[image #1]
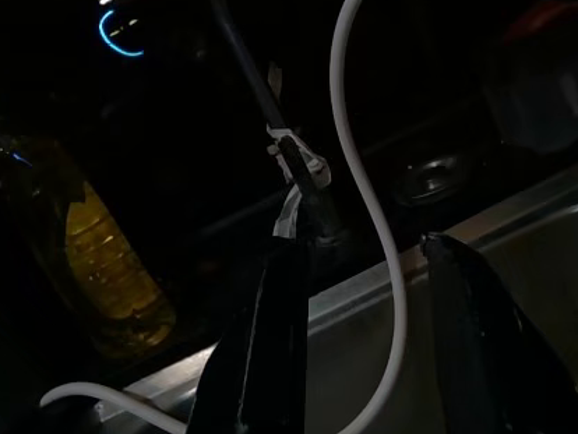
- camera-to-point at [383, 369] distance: 0.471 meters
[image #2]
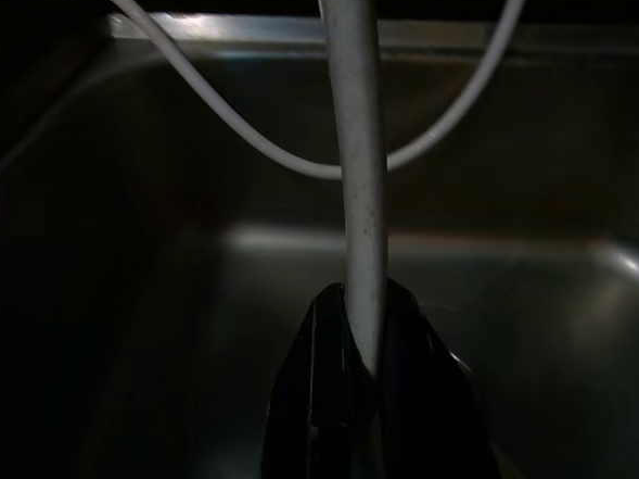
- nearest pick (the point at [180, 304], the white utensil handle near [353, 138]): the white utensil handle near [353, 138]
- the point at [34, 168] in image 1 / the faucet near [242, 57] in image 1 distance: 0.186 meters
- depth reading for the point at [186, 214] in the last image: 0.376 meters
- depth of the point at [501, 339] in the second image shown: 0.363 meters
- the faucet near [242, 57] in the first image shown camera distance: 0.443 meters
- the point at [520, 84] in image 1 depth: 0.443 meters
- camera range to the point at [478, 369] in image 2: 0.352 meters
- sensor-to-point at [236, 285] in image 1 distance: 0.528 meters
